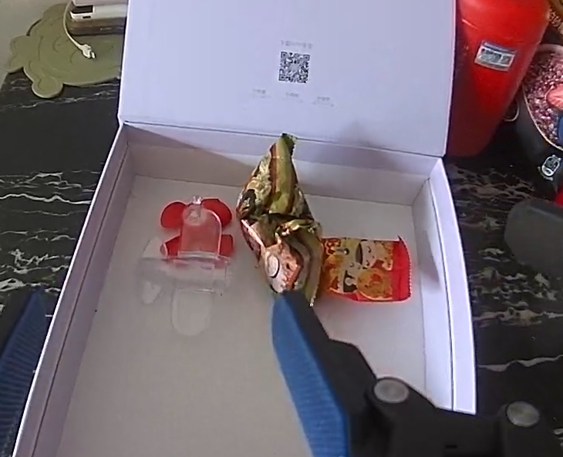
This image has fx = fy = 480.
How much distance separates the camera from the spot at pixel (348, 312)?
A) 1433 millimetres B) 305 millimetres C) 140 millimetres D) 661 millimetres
B)

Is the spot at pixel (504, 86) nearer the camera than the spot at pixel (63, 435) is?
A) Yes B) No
B)

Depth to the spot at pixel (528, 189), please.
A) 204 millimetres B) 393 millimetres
B)

